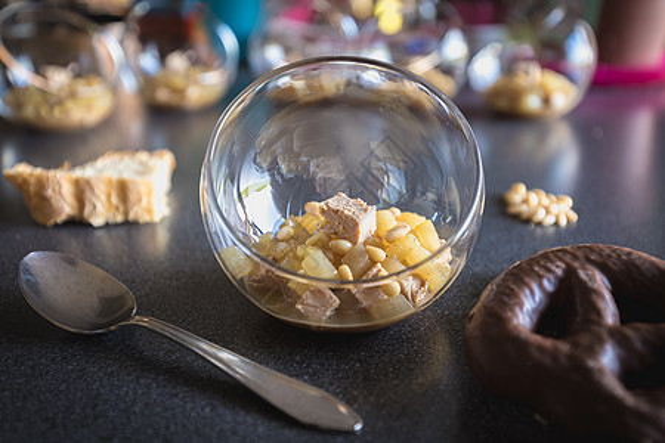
The overall length of the foie gras piece seen at 348,217 works out to 0.020 m.
Measured from the camera, the foie gras piece seen at 348,217 is 0.339 m away.
Looking at the glass sphere bowl seen at 325,163 and the spoon handle seen at 265,381, what sits nearer the lens is the spoon handle.
Measured across, the glass sphere bowl seen at 325,163 comes to 0.098 m.
